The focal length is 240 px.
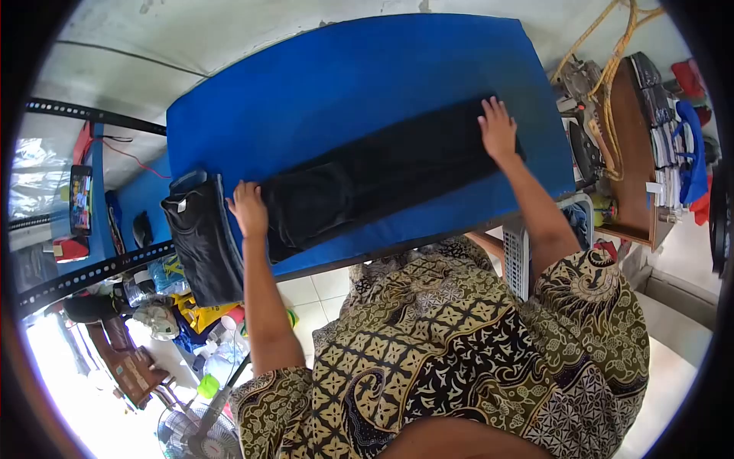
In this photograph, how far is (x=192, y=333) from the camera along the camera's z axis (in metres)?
1.14

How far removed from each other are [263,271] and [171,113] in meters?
0.62

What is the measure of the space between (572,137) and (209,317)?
6.646 feet

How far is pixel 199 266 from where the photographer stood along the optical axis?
0.49m

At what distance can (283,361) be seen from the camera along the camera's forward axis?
0.928ft

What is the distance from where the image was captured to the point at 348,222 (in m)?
0.49

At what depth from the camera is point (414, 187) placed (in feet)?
1.56

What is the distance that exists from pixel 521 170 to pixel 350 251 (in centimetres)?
41.2

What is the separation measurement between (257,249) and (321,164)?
0.705 feet

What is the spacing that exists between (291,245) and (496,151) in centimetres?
48.7

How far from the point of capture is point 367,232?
0.53 m

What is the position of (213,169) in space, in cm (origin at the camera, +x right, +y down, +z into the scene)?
(-41.5, -13.2, 51.2)

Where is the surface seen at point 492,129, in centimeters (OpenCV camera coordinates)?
(26.8, -19.7, 43.6)

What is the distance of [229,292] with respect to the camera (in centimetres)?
51.4

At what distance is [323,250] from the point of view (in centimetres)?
52.5

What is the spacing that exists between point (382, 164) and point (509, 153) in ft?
0.90

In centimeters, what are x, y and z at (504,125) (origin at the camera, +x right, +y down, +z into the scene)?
(30.1, -21.1, 43.1)

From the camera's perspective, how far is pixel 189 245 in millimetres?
475
